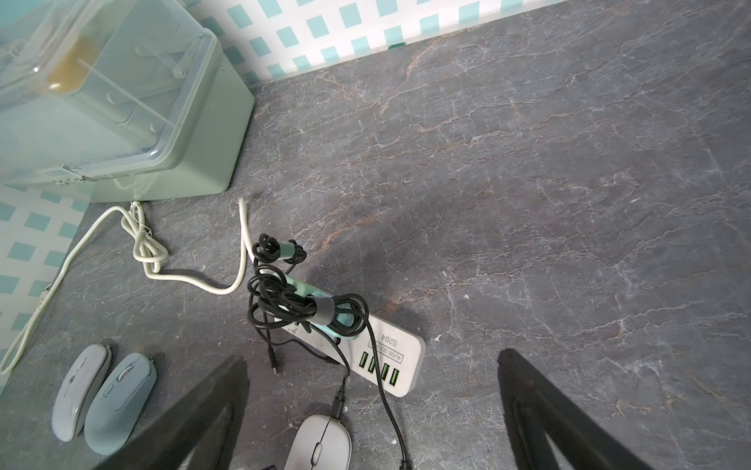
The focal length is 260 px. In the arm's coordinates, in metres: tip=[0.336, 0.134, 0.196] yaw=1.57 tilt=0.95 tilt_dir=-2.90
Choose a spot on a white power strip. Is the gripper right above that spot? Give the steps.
White power strip: pixel (392, 353)
Where the gripper would land: (431, 369)
Offset right in the image ≈ -0.031 m
Offset up in the image ≈ 0.012 m
Image right, in the arm's axes = (cos(yaw), sin(yaw)) = (cos(1.57), sin(1.57)) = (0.001, 1.000)
Image up, in the arm's axes = (-sin(yaw), cos(yaw)) = (-1.000, 0.001)
Move = offset right * image right + offset up * image up = -0.031 * (0.001, 1.000) + 0.012 * (-1.000, 0.001) = (-0.012, -0.031) m
Goal = tip + move = (0.336, 0.134) + (-0.012, -0.031) = (0.324, 0.103) m
Distance to move = sqrt((-0.012)^2 + (-0.031)^2) = 0.033 m
Lined up (within 0.02 m)? 0.033 >= 0.02, so no
